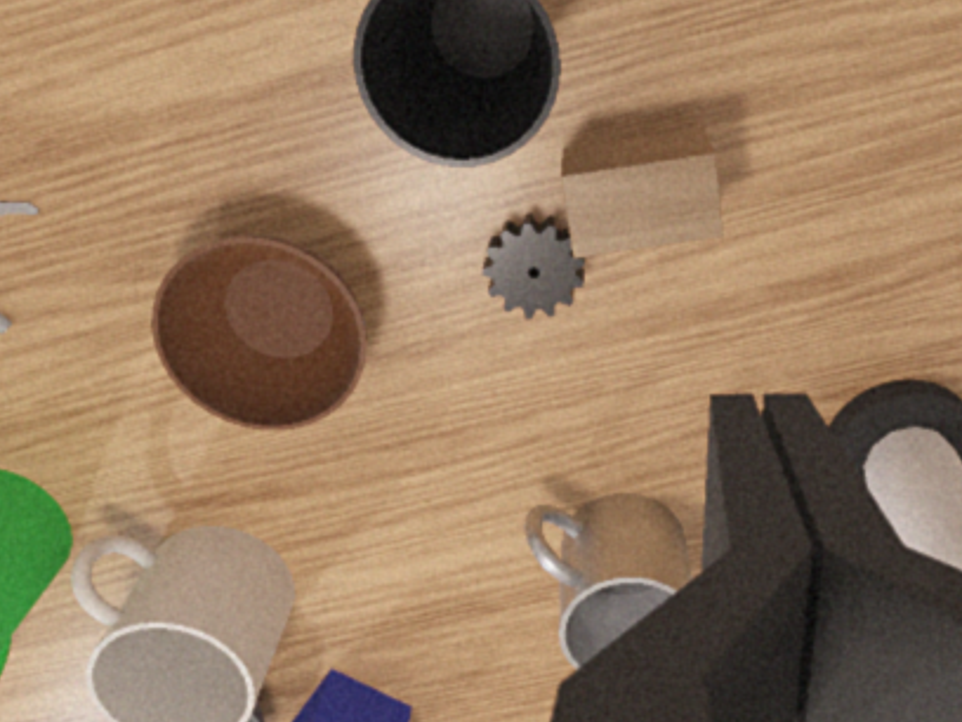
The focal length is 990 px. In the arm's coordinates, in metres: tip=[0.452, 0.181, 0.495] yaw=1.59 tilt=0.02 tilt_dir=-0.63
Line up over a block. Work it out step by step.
Block: at (642, 192)
Spot straight below the gripper: (619, 19)
Offset right in the picture ≈ 0.010 m
Offset up in the picture ≈ -0.071 m
Picture right, in the arm's axes = (cos(yaw), sin(yaw)) = (cos(1.59), sin(1.59)) = (-0.019, 1.000)
Picture up, in the arm's axes = (-sin(yaw), cos(yaw)) = (-1.000, -0.019)
Move = offset right * picture right + offset up * picture up = 0.010 * (-0.019, 1.000) + (-0.071) * (-1.000, -0.019) = (0.071, 0.011) m
New position = tip + move = (0.452, 0.181) + (0.071, 0.011) = (0.523, 0.192) m
Length of the move = sqrt(0.071^2 + 0.011^2) = 0.072 m
Already lined up (within 0.02 m)? 0.072 >= 0.02, so no
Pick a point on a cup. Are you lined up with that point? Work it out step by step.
Cup: at (456, 62)
Spot straight below the gripper: (619, 19)
Offset right in the picture ≈ -0.078 m
Offset up in the picture ≈ -0.019 m
Picture right, in the arm's axes = (cos(yaw), sin(yaw)) = (cos(1.59), sin(1.59)) = (-0.019, 1.000)
Picture up, in the arm's axes = (-sin(yaw), cos(yaw)) = (-1.000, -0.019)
Move = offset right * picture right + offset up * picture up = -0.078 * (-0.019, 1.000) + (-0.019) * (-1.000, -0.019) = (0.020, -0.078) m
New position = tip + move = (0.452, 0.181) + (0.020, -0.078) = (0.472, 0.103) m
Length of the move = sqrt(0.020^2 + (-0.078)^2) = 0.081 m
Lined up (within 0.02 m)? 0.081 >= 0.02, so no
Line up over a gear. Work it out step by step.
Gear: at (534, 267)
Spot straight below the gripper: (619, 19)
Offset right in the picture ≈ -0.044 m
Offset up in the picture ≈ -0.126 m
Picture right, in the arm's axes = (cos(yaw), sin(yaw)) = (cos(1.59), sin(1.59)) = (-0.019, 1.000)
Picture up, in the arm's axes = (-sin(yaw), cos(yaw)) = (-1.000, -0.019)
Move = offset right * picture right + offset up * picture up = -0.044 * (-0.019, 1.000) + (-0.126) * (-1.000, -0.019) = (0.127, -0.042) m
New position = tip + move = (0.452, 0.181) + (0.127, -0.042) = (0.579, 0.139) m
Length of the move = sqrt(0.127^2 + (-0.042)^2) = 0.134 m
Already lined up (within 0.02 m)? 0.134 >= 0.02, so no
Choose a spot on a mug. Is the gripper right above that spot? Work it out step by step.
Mug: at (609, 555)
Spot straight below the gripper: (619, 19)
Offset right in the picture ≈ -0.005 m
Offset up in the picture ≈ -0.272 m
Picture right, in the arm's axes = (cos(yaw), sin(yaw)) = (cos(1.59), sin(1.59)) = (-0.019, 1.000)
Picture up, in the arm's axes = (-sin(yaw), cos(yaw)) = (-1.000, -0.019)
Move = offset right * picture right + offset up * picture up = -0.005 * (-0.019, 1.000) + (-0.272) * (-1.000, -0.019) = (0.272, 0.000) m
New position = tip + move = (0.452, 0.181) + (0.272, 0.000) = (0.724, 0.181) m
Length of the move = sqrt(0.272^2 + 0.000^2) = 0.272 m
Lined up (within 0.02 m)? 0.272 >= 0.02, so no
